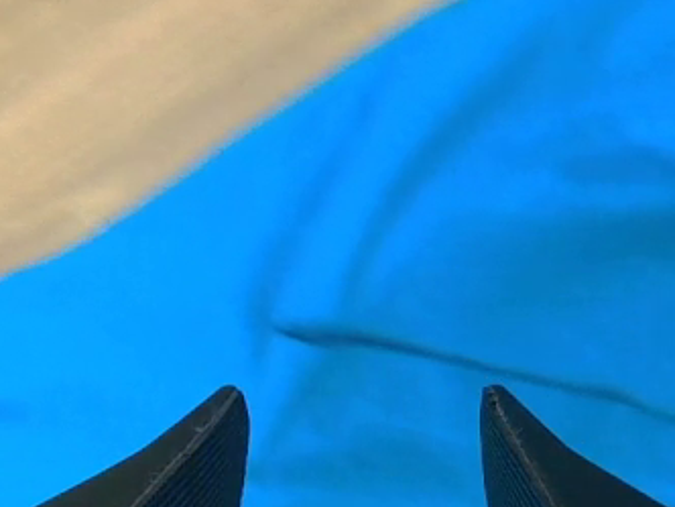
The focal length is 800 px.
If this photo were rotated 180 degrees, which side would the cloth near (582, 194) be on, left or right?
Left.
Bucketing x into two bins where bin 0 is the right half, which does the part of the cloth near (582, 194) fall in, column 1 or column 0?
Column 0.
